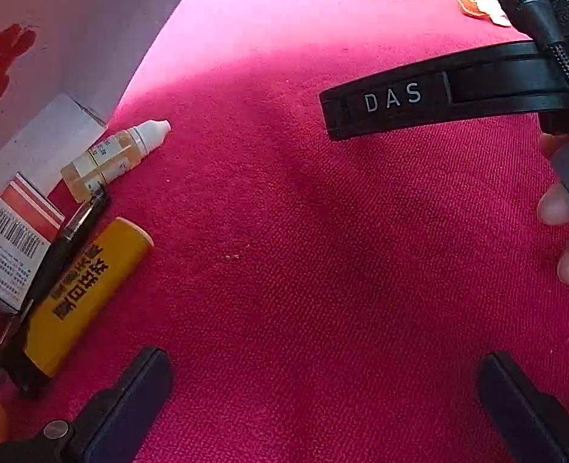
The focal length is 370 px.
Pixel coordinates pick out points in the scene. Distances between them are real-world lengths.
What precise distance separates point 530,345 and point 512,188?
0.079m

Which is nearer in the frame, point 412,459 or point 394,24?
point 412,459

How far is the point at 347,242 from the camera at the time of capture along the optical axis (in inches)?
5.44

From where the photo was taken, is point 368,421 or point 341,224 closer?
point 368,421

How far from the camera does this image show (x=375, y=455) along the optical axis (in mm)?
90

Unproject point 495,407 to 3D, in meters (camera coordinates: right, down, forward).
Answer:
(0.057, 0.048, 0.081)

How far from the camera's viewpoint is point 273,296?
12.7 cm

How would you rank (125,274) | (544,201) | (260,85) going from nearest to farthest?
1. (544,201)
2. (125,274)
3. (260,85)

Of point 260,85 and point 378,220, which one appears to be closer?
point 378,220

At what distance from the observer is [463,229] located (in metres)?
0.138

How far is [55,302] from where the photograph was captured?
119 millimetres

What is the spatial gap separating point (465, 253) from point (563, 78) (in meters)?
0.081

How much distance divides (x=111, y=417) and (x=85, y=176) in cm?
12.2

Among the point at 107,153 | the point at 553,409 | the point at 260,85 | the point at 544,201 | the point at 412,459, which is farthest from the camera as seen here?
the point at 260,85

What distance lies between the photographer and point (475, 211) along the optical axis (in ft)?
0.470

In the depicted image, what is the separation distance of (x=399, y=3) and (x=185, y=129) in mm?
282

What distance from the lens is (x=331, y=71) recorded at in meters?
0.224

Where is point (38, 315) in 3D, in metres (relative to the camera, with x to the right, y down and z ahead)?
(-0.094, 0.029, 0.116)

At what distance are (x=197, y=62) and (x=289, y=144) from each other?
0.131 meters

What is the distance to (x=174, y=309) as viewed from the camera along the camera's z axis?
12.6 cm

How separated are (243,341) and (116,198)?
97 millimetres

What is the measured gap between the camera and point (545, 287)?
0.117 metres

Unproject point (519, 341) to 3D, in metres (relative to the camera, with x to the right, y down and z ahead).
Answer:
(0.081, 0.038, 0.106)
